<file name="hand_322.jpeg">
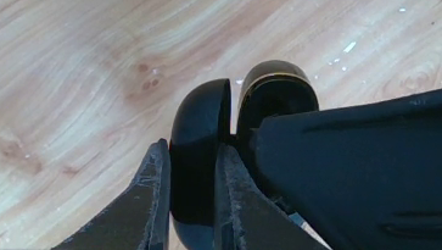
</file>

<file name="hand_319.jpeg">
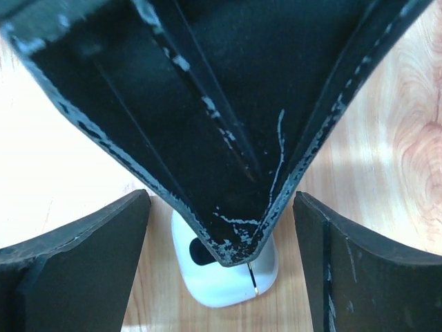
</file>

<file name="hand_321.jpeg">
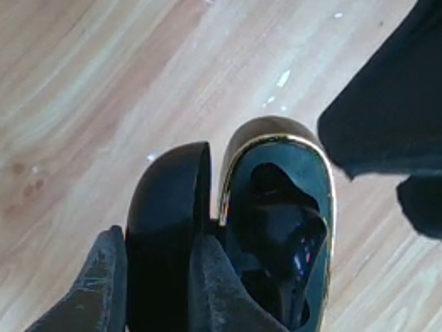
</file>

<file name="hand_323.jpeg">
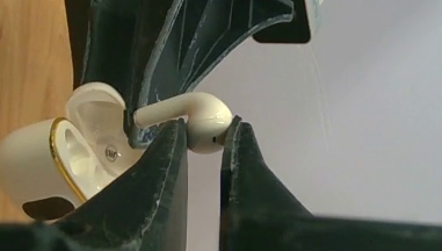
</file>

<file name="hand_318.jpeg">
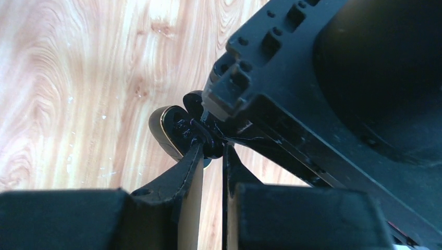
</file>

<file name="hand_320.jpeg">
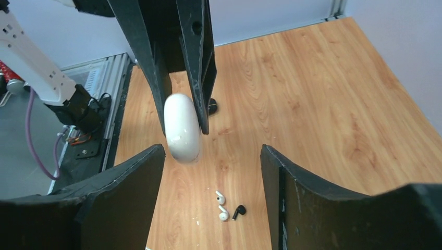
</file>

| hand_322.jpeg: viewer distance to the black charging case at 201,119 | 0.135 m. |
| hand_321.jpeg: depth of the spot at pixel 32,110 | 0.307 m. |
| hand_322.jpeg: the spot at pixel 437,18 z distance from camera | 0.324 m. |
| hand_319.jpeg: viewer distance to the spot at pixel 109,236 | 0.105 m. |
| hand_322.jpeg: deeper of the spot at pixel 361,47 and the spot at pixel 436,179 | The spot at pixel 361,47. |
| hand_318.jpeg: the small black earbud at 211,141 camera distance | 0.147 m. |
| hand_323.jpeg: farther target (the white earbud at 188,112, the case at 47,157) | The case. |
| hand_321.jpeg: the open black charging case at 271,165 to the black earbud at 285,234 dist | 0.014 m. |
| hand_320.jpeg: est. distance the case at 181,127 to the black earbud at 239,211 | 0.328 m. |
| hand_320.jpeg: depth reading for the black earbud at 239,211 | 0.427 m. |
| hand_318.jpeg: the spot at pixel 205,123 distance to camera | 0.150 m. |
